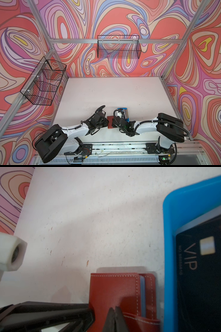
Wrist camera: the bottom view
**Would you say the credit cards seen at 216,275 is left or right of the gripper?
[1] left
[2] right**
2

